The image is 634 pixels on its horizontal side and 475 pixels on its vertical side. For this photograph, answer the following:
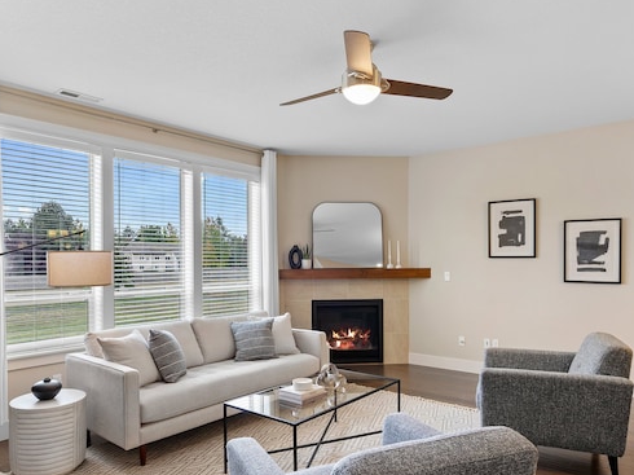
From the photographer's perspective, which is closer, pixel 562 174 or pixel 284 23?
pixel 284 23

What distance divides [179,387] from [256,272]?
8.28ft

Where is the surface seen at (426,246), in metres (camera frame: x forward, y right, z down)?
(6.10, 1.42, 0.13)

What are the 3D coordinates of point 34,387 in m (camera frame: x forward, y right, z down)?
(2.80, -1.82, 0.97)

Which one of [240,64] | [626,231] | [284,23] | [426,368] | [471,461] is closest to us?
[471,461]

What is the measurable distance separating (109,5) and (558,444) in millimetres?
3624

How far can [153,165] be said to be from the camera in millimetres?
4648

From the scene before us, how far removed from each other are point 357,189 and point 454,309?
6.46 ft

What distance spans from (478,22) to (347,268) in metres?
3.60

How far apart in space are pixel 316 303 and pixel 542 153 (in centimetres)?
314

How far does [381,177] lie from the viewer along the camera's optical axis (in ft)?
20.4

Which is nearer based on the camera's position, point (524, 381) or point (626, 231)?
point (524, 381)

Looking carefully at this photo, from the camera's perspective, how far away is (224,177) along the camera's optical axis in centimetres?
537

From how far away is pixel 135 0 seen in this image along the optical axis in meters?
2.44

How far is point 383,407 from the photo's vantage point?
4.16 m

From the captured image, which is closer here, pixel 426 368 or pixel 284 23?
pixel 284 23

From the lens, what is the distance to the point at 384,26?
9.14 ft

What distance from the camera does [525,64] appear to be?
3.39 metres

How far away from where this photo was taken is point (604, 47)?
3142mm

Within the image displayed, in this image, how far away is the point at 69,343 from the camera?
3.83 meters

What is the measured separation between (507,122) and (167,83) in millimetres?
3308

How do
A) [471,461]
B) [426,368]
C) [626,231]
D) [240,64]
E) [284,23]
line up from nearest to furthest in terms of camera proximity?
[471,461], [284,23], [240,64], [626,231], [426,368]

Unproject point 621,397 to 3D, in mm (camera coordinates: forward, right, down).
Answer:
(2732, 1765, 937)
